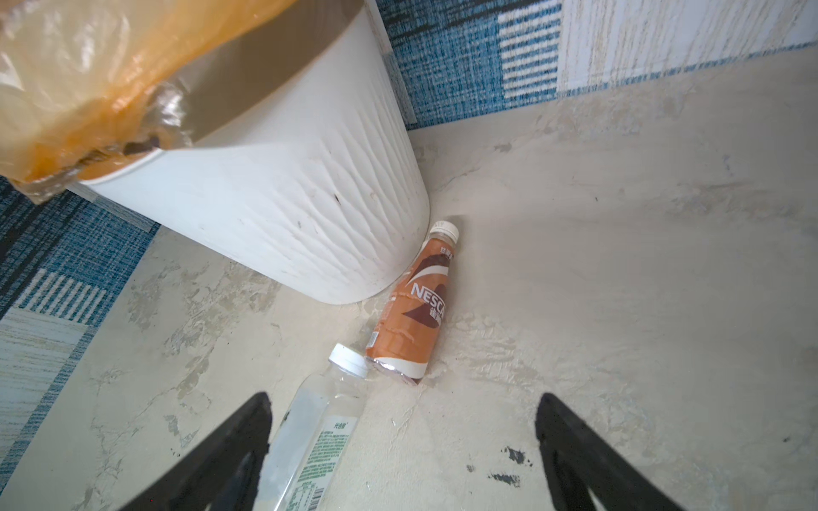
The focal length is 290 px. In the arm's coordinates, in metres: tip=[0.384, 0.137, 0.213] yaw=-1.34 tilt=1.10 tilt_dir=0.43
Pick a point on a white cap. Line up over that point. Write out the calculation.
White cap: at (345, 357)
Going straight down, the gripper lands at: (486, 440)
Offset right in the image ≈ -0.112 m
Offset up in the image ≈ 0.063 m
Image right, in the arm's axes = (cos(yaw), sin(yaw)) = (cos(-1.34), sin(-1.34)) = (0.229, -0.973)
Image up, in the arm's axes = (-sin(yaw), cos(yaw)) = (0.973, 0.229)
Move = offset right × image right + offset up × image up = -0.112 × (0.229, -0.973) + 0.063 × (0.973, 0.229) = (0.036, 0.123) m
New position = tip + move = (0.384, 0.137) + (0.036, 0.123) = (0.420, 0.260) m
Length of the move = √(0.036² + 0.123²) = 0.128 m
Lined up already (within 0.02 m)? 0.128 ≥ 0.02, so no
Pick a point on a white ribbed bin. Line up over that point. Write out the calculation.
White ribbed bin: at (299, 194)
Going straight down, the gripper lands at: (486, 440)
Offset right in the image ≈ -0.079 m
Offset up in the image ≈ 0.132 m
Image right, in the arm's axes = (cos(yaw), sin(yaw)) = (cos(-1.34), sin(-1.34)) = (0.229, -0.973)
Image up, in the arm's axes = (-sin(yaw), cos(yaw)) = (0.973, 0.229)
Move = offset right × image right + offset up × image up = -0.079 × (0.229, -0.973) + 0.132 × (0.973, 0.229) = (0.110, 0.107) m
New position = tip + move = (0.384, 0.137) + (0.110, 0.107) = (0.494, 0.244) m
Length of the move = √(0.110² + 0.107²) = 0.153 m
Lined up already (within 0.02 m)? 0.153 ≥ 0.02, so no
